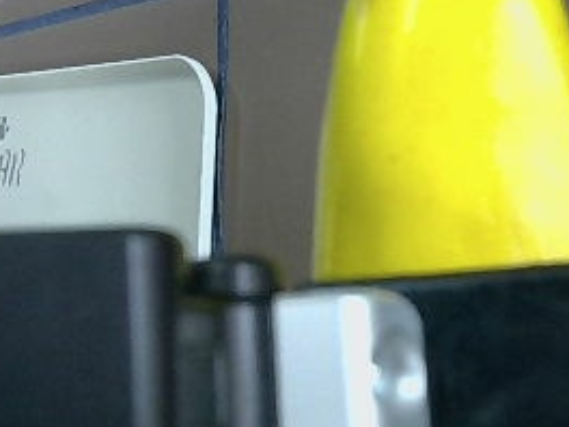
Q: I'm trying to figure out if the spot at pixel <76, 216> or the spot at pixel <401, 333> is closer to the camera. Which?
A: Depth-wise, of the spot at pixel <76, 216> and the spot at pixel <401, 333>, the nearer is the spot at pixel <401, 333>.
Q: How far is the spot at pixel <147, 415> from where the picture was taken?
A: The distance from the camera to the spot at pixel <147, 415> is 0.085m.
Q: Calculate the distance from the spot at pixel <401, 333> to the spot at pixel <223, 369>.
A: The spot at pixel <223, 369> lies at a distance from the spot at pixel <401, 333> of about 0.017m.
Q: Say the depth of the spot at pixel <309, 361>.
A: Relative to the camera, the spot at pixel <309, 361> sits at a depth of 0.091m.
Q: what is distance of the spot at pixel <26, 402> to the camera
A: The distance between the lens and the spot at pixel <26, 402> is 0.083m.
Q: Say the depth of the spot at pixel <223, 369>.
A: The depth of the spot at pixel <223, 369> is 0.092m.
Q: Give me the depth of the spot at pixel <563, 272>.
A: The spot at pixel <563, 272> sits 0.091m from the camera.
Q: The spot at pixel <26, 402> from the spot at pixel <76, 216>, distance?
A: The distance of the spot at pixel <26, 402> from the spot at pixel <76, 216> is about 0.636m.
